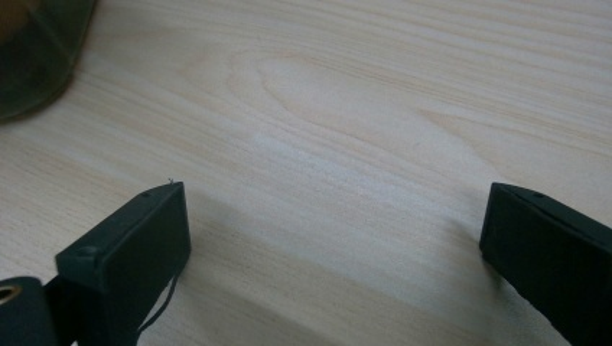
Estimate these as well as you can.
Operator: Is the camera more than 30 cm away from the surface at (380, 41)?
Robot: no
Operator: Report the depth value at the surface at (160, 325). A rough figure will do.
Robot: 9 cm
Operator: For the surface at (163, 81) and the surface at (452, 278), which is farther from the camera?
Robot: the surface at (163, 81)
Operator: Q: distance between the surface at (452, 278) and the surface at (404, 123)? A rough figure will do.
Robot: 6 cm
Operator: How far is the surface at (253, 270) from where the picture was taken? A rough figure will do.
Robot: 10 cm
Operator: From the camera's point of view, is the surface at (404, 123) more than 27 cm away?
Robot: no
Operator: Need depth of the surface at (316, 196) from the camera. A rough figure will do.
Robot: 11 cm
